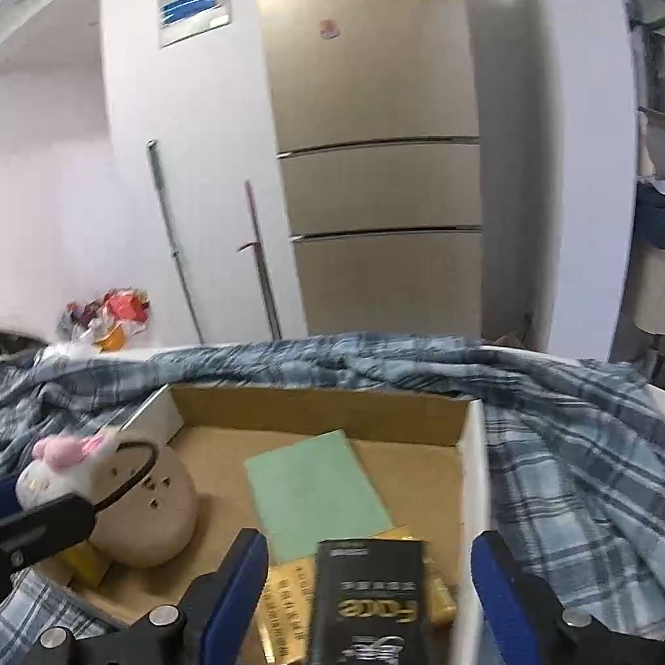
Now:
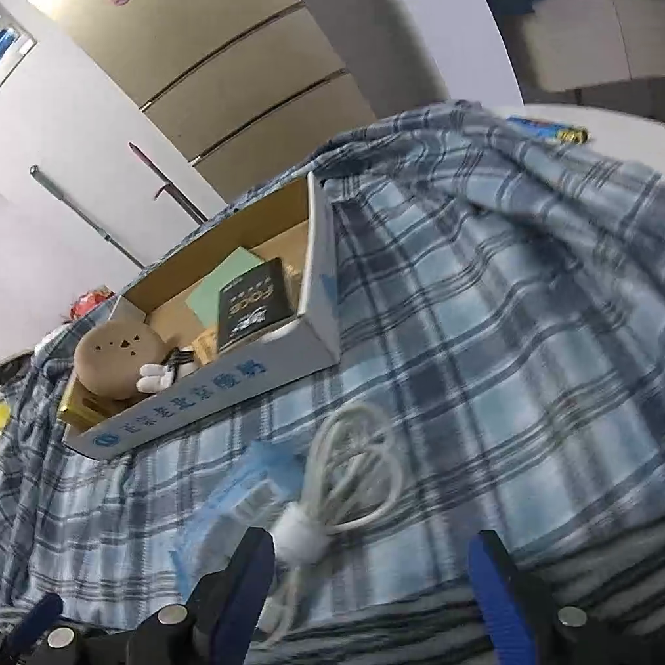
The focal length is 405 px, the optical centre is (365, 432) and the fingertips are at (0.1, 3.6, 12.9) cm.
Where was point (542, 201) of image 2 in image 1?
out of view
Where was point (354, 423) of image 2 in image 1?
out of view
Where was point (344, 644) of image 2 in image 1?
out of view
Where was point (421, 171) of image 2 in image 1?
[593, 470]
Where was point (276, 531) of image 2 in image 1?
out of view
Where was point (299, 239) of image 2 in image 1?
[420, 474]
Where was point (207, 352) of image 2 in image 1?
[275, 634]
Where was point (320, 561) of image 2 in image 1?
out of view
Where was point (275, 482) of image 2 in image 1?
out of view
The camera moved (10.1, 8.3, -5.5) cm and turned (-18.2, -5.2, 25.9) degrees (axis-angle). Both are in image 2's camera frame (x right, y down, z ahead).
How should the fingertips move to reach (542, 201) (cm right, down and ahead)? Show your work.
In image 1: out of view, so can't triangulate
Depth: about 16.1 cm
Right of the camera: about 8.7 cm
Down from the camera: about -11.3 cm
Offset = (right, down, depth) - fingertips = (8.7, -11.3, 16.1) - (0.1, 3.6, 12.9) = (8.6, -14.9, 3.2) cm
Between the fingers? no
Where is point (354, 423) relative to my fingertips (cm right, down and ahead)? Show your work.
In image 1: out of view, so can't triangulate
Depth: about 19.1 cm
Right of the camera = (x - centre x) * depth / focal length = (354 - 365) * 19.1 / 405 = -0.5 cm
Down from the camera = (y - centre y) * depth / focal length = (423 - 432) * 19.1 / 405 = -0.4 cm
Offset = (right, down, depth) - fingertips = (-0.5, -0.4, 19.1) - (0.1, 3.6, 12.9) = (-0.6, -4.0, 6.2) cm
Between the fingers? no
